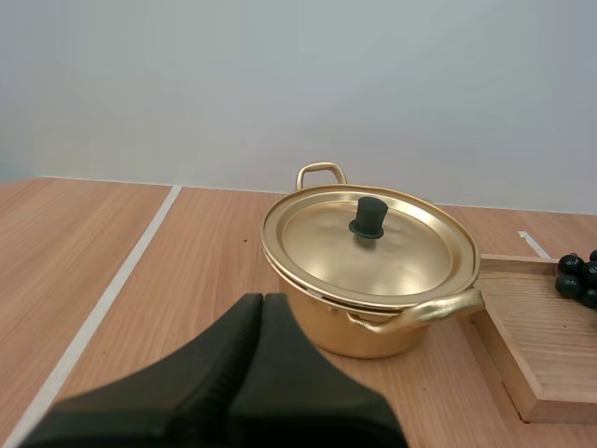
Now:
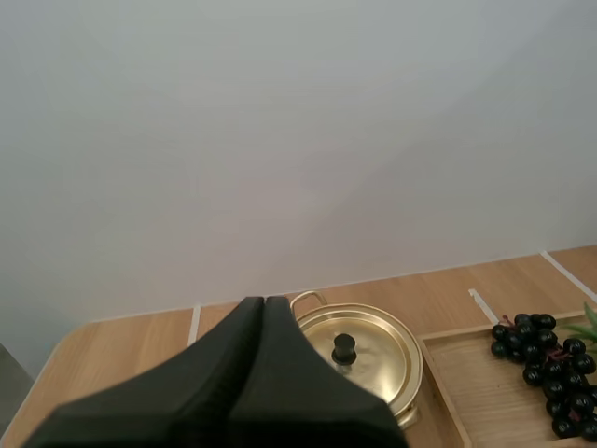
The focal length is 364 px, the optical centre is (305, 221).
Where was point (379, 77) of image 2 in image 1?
out of view
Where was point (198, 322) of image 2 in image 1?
[174, 199]
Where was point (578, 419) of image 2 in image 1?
out of view
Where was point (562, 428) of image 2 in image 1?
out of view
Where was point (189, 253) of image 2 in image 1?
[183, 103]
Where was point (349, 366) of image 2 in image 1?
[373, 240]
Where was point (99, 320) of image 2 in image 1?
[54, 176]
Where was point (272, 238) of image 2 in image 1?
[291, 107]
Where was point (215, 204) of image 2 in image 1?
[230, 35]
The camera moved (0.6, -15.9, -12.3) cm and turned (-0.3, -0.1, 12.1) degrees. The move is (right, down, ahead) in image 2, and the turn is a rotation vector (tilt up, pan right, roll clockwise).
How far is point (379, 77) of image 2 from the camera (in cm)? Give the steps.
In image 1: out of view, so can't triangulate
Depth by eye ≈ 44.4 cm
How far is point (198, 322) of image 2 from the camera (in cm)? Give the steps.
In image 1: (174, 199)
Lens distortion: small
Without the rotation = (174, 199) rotated by (0.3, 0.1, -12.1) degrees = (173, 225)
Shift in y = 225 - 322 = -97 px
Pixels from centre = 225 - 221 = 4 px
Depth = (focal length × move down - pixels from centre × move ahead) / shift = (364 × (-15.9) - 4 × (-12.3)) / (-97) = (-5787.6 - (-49.2)) / (-97) = -5738.4 / (-97) = 59.2 cm
